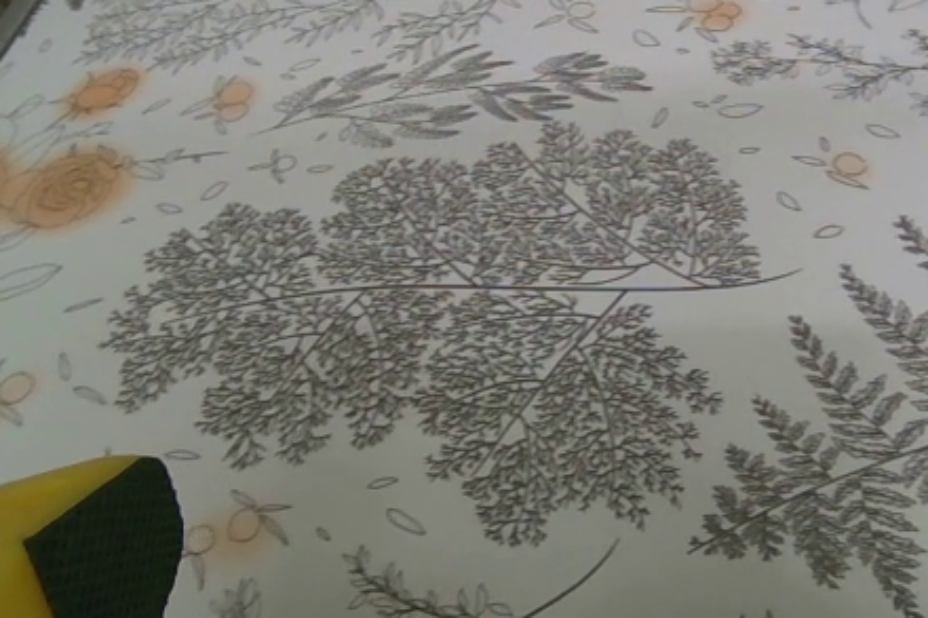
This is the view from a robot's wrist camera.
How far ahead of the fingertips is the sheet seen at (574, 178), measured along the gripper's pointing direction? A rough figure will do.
Only counting the approach direction, the sheet seen at (574, 178) is forward of the fingertip plane by 12 cm.
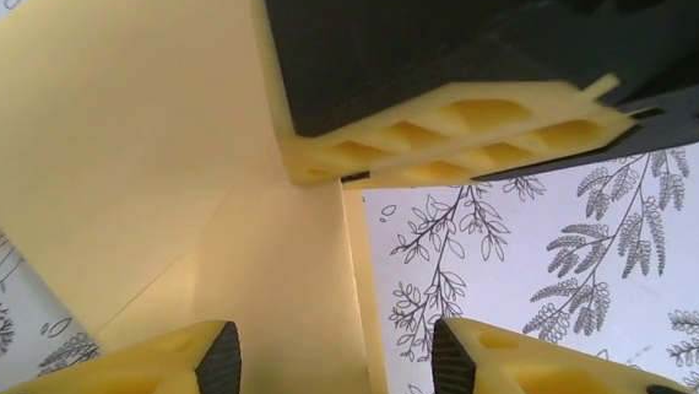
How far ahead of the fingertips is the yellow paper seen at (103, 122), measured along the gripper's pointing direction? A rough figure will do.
Only counting the approach direction, the yellow paper seen at (103, 122) is forward of the fingertip plane by 6 cm.
